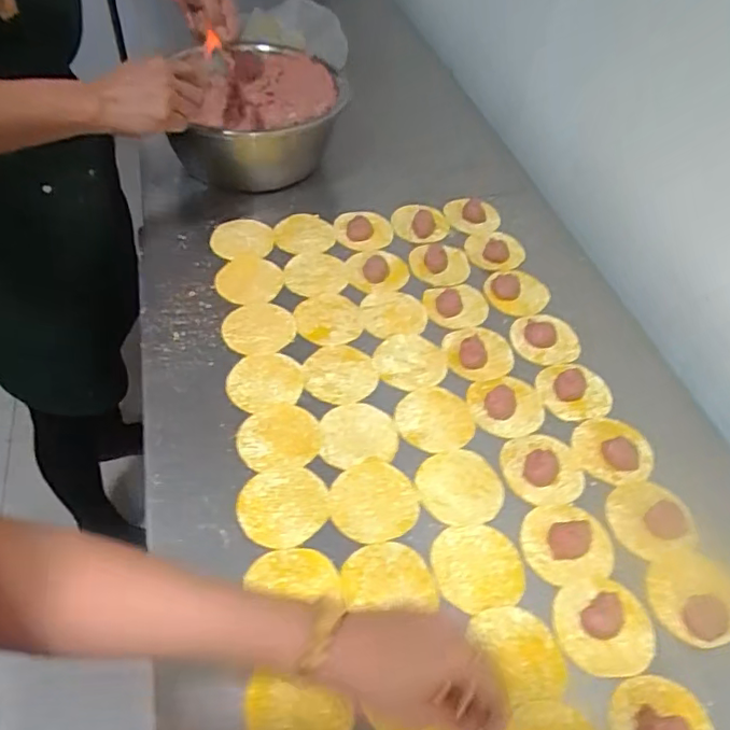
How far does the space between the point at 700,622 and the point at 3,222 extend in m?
0.864

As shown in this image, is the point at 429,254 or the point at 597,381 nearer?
the point at 597,381

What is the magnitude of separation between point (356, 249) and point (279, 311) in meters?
0.151

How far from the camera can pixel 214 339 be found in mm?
697

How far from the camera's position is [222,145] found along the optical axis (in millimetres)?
791

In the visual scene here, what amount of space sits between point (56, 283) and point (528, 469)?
0.647 meters

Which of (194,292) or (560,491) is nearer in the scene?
(560,491)

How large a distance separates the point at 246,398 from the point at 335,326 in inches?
5.72

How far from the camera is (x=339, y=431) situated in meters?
0.631

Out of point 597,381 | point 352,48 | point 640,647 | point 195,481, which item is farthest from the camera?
point 352,48

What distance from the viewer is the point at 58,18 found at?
0.844 m

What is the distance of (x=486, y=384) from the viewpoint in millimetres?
679

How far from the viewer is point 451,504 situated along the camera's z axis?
581 mm

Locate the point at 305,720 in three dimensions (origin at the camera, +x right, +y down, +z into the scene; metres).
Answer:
(-0.045, 0.268, 0.456)

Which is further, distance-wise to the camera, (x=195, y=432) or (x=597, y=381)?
(x=597, y=381)

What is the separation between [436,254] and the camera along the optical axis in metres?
0.825

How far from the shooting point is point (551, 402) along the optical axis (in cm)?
66.9

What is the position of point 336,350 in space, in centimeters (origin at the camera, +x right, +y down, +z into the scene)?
(-3.3, -1.7, 70.2)

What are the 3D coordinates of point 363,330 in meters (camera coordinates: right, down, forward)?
(-0.002, -0.042, 0.722)

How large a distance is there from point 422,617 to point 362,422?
281 mm

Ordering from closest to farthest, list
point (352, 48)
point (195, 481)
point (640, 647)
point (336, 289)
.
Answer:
point (640, 647), point (195, 481), point (336, 289), point (352, 48)

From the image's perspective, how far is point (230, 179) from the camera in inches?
34.20

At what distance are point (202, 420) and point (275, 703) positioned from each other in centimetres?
27.6
